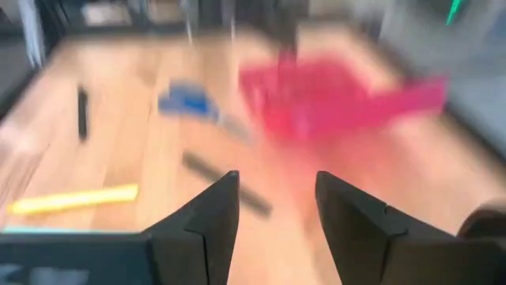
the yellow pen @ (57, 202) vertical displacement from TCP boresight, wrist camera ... down by 11 cm
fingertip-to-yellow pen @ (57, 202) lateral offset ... left by 24 cm
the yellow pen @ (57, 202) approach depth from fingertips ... 15 cm
